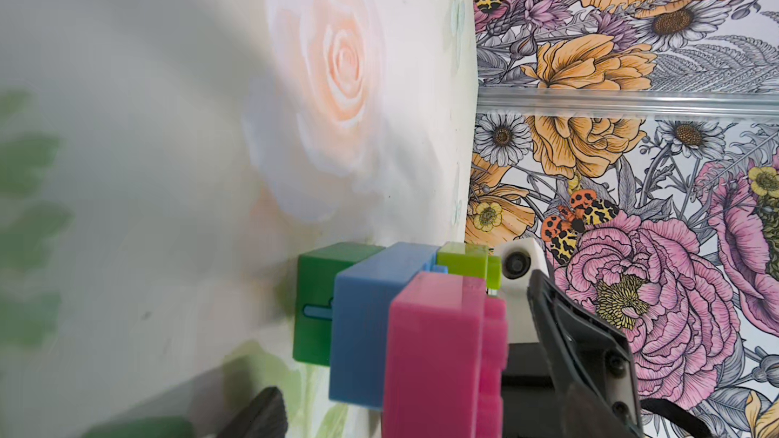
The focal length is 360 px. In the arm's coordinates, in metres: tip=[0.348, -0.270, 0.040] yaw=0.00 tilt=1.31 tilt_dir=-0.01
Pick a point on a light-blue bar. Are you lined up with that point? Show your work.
Light-blue bar: pixel (364, 332)
Going straight down, the gripper lands at: (304, 375)
Gap right in the picture ~ -0.002 m
Gap up in the picture ~ 0.023 m
Picture right, in the arm's axes = (cos(yaw), sin(yaw)) = (cos(0.00), sin(0.00)) = (1.000, 0.000)
Picture up, in the arm's axes = (-sin(yaw), cos(yaw)) = (0.000, 1.000)
Move = gap right * picture right + gap up * picture up = -0.002 * (1.000, 0.000) + 0.023 * (0.000, 1.000) = (-0.002, 0.023) m
Goal = tip + move = (0.348, -0.270) + (-0.002, 0.023) = (0.346, -0.247) m
Distance to move = sqrt((-0.002)**2 + 0.023**2) = 0.023 m
Lined up (within 0.02 m)? 0.023 >= 0.02, so no
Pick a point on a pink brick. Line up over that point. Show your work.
Pink brick: pixel (436, 371)
Going straight down, the gripper lands at: (304, 375)
Gap right in the picture ~ -0.011 m, ignoring height (the point only appears right of the landing spot because of the viewpoint)
Gap up in the picture ~ 0.026 m
Picture right, in the arm's axes = (cos(yaw), sin(yaw)) = (cos(0.00), sin(0.00)) = (1.000, 0.000)
Picture up, in the arm's axes = (-sin(yaw), cos(yaw)) = (0.000, 1.000)
Move = gap right * picture right + gap up * picture up = -0.011 * (1.000, 0.000) + 0.026 * (0.000, 1.000) = (-0.011, 0.026) m
Goal = tip + move = (0.348, -0.270) + (-0.011, 0.026) = (0.337, -0.244) m
Distance to move = sqrt((-0.011)**2 + 0.026**2) = 0.028 m
Lined up already (within 0.02 m)? 0.028 >= 0.02, so no
